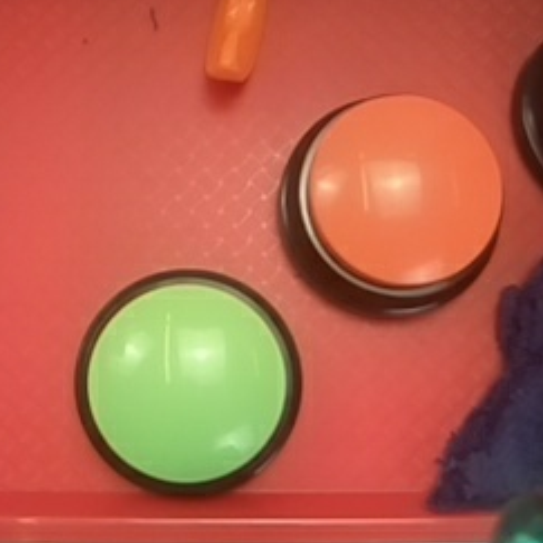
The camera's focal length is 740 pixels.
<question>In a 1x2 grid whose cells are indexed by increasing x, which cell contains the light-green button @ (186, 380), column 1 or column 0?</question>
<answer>Column 0.</answer>
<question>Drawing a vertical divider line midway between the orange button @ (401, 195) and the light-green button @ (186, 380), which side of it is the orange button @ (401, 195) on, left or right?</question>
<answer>Right.</answer>
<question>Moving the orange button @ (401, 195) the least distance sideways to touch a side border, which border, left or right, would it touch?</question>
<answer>Right.</answer>
